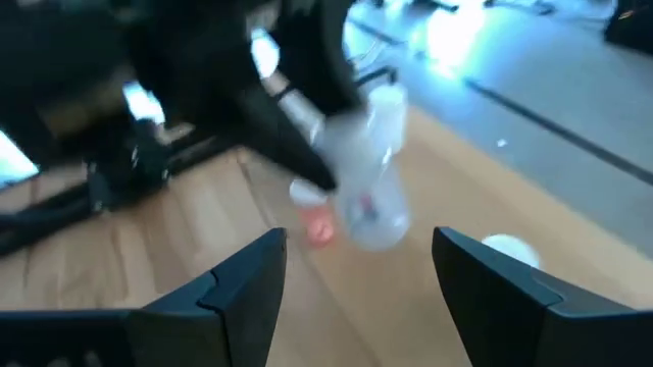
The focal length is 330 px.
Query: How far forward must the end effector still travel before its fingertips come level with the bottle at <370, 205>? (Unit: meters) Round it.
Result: Around 0.05 m.
